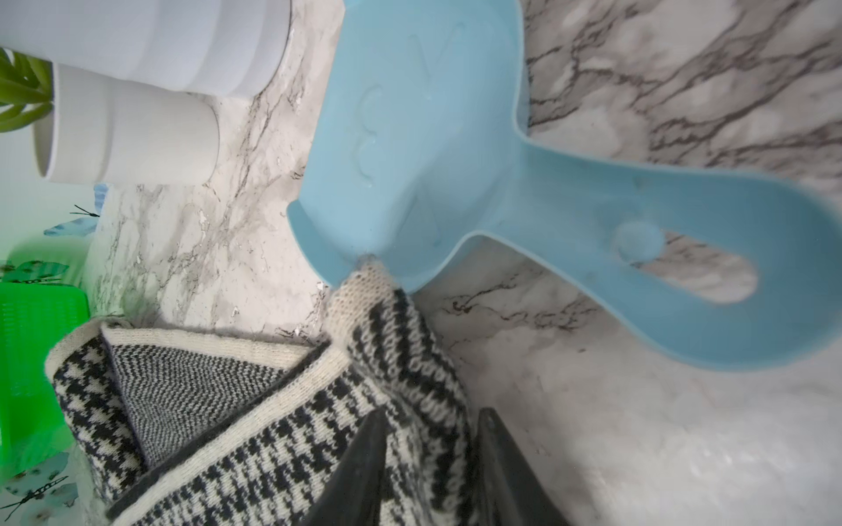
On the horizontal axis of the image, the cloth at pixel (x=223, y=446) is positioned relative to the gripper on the left.
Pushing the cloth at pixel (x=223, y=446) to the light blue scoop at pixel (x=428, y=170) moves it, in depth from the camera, closer
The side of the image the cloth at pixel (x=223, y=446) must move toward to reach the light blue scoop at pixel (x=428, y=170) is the right.
